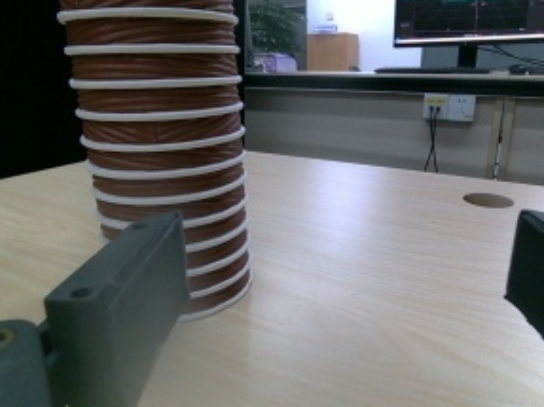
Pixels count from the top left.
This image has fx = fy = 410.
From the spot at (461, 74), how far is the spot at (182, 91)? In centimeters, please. Best guess: 132.8 cm.
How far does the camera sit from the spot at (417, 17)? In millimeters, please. 1641 mm from the camera.
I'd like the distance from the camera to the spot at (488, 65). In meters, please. That's 1.608 m.
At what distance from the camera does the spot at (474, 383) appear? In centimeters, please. It's 17.4 cm away.
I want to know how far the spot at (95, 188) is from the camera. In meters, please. The camera is 0.223 m from the spot at (95, 188).
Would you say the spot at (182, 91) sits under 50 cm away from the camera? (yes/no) yes
